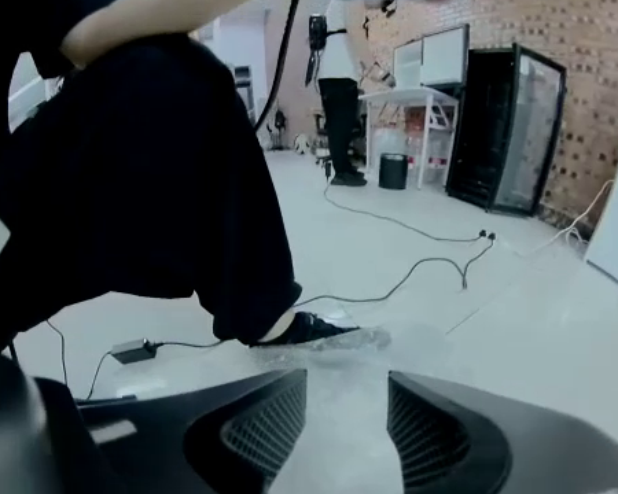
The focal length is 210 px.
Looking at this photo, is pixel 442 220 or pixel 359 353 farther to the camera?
pixel 442 220

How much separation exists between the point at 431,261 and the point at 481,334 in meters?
0.320

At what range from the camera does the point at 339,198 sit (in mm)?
1320

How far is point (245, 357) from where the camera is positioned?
42.0 cm

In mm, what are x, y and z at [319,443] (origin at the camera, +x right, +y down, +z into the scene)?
(3, 323, 255)

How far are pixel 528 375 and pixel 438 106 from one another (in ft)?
6.054

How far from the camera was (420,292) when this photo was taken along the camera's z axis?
0.514 m

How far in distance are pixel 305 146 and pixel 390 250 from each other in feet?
13.194

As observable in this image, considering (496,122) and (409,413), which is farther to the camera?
(496,122)

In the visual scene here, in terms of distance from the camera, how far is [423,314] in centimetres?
44.7

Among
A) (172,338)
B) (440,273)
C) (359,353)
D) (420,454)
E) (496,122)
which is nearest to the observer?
(420,454)

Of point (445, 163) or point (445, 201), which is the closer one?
point (445, 201)

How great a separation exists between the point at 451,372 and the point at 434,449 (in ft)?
1.266

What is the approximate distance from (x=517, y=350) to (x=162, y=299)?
102.4 centimetres

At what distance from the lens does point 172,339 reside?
0.481 m

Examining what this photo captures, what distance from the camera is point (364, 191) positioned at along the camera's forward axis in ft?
4.694

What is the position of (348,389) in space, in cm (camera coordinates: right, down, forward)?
(6.5, 26.5, 32.8)

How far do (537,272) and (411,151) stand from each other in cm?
129.2

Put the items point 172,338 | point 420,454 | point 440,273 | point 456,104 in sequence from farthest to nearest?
point 456,104 → point 440,273 → point 172,338 → point 420,454

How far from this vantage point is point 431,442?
0.050m

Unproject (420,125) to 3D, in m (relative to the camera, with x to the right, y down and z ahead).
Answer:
(0.815, -0.966, 1.345)

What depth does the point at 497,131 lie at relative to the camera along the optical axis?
83.7 cm

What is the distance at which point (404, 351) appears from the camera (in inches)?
14.54
